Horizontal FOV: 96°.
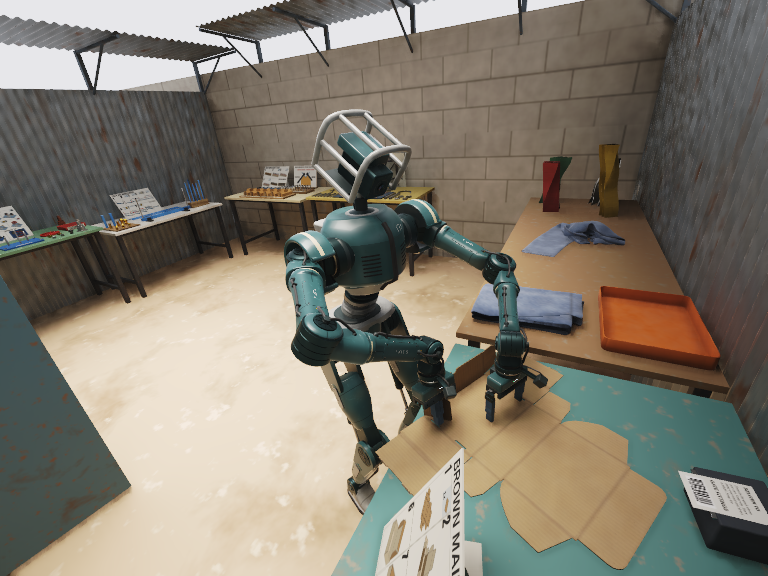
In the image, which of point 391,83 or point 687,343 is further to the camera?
point 391,83

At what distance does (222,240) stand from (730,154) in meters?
5.410

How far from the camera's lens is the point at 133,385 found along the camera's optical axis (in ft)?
7.887

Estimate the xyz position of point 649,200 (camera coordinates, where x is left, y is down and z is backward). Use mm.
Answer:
(-1795, -592, -2347)

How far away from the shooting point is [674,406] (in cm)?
93.4

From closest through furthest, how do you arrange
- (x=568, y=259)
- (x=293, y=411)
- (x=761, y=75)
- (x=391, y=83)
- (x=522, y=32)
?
(x=761, y=75), (x=568, y=259), (x=293, y=411), (x=522, y=32), (x=391, y=83)

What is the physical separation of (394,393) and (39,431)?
162.2 centimetres

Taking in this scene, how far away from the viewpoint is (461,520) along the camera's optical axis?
468 millimetres

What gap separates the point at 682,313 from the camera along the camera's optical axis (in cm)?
128.0

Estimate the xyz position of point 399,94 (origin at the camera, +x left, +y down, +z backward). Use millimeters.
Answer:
(-158, -1967, -3529)

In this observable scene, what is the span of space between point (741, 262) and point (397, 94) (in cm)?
326.2

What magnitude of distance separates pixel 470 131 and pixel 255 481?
332.5 centimetres

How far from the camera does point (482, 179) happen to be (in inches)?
138.38

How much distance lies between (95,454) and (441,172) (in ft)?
11.348

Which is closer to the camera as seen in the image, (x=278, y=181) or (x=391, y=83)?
(x=391, y=83)

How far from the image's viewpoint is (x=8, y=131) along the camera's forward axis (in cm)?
309.7

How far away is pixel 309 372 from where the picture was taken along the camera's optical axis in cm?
238.6

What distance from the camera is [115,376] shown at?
2.510m

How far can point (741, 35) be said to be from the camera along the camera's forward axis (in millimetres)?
1313

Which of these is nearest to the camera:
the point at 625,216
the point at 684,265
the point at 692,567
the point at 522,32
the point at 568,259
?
the point at 692,567

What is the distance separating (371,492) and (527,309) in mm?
1033

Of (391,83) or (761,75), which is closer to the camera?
(761,75)

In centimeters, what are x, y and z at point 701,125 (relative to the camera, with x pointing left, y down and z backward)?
(-144.5, -74.0, -158.0)
